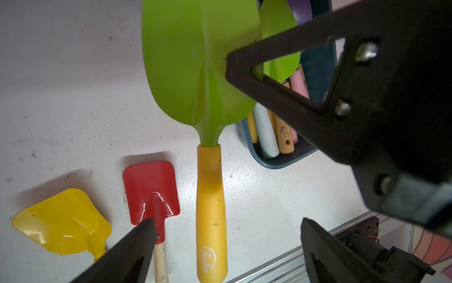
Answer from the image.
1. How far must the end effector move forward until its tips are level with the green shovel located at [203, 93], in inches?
1.6 in.
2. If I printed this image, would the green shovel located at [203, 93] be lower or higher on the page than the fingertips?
Higher.
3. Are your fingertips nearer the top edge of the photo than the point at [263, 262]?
Yes.
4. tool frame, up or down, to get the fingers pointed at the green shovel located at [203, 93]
Up.
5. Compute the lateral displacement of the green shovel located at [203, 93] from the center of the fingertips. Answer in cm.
Left 1.5 cm.
